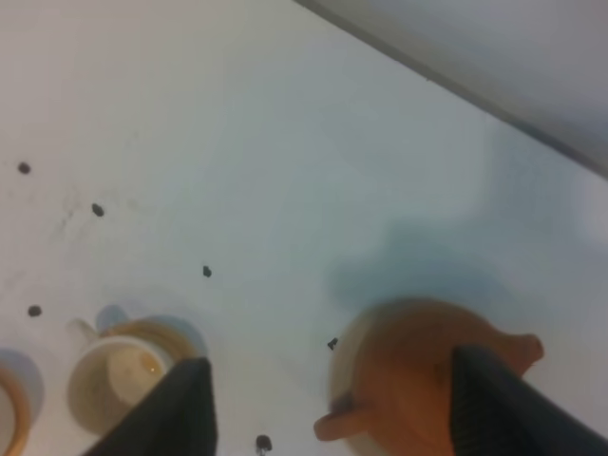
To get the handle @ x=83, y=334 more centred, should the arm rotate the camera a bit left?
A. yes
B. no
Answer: A
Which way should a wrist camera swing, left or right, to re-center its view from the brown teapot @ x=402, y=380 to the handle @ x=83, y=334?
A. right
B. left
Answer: B
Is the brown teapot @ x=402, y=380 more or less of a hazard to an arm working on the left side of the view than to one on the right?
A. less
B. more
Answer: A
